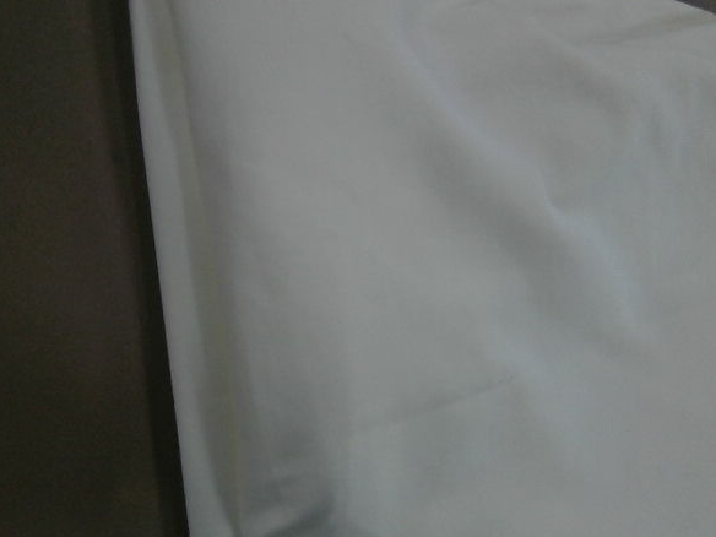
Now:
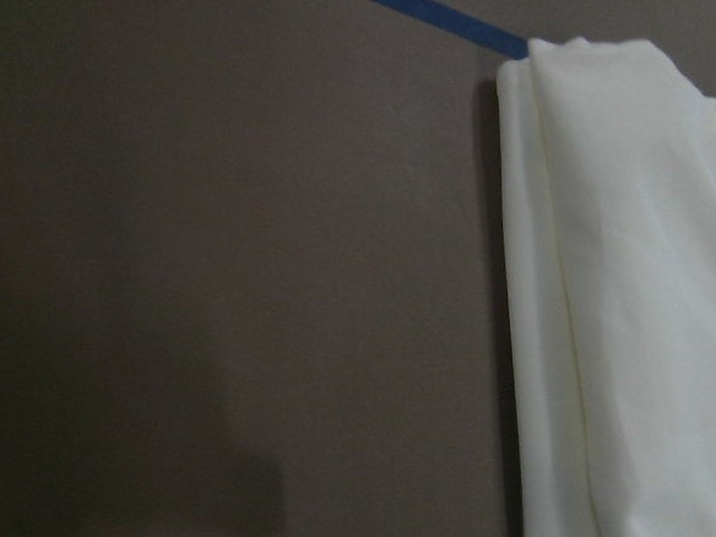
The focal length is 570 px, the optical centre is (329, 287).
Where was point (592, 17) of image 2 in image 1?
out of view
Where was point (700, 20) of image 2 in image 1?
out of view
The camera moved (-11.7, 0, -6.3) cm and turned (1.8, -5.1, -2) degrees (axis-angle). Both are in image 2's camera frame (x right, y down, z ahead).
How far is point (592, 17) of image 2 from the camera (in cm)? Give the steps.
In image 1: out of view, so can't triangulate
Depth by eye ≈ 24.5 cm
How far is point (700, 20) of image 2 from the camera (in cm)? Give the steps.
In image 1: out of view, so can't triangulate
Depth by eye ≈ 27.2 cm
